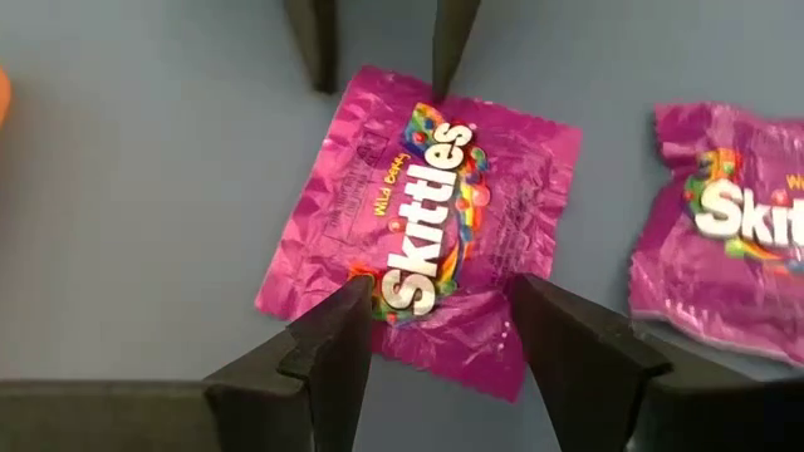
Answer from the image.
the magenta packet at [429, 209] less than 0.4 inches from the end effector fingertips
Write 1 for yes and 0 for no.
0
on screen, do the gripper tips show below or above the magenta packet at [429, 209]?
below
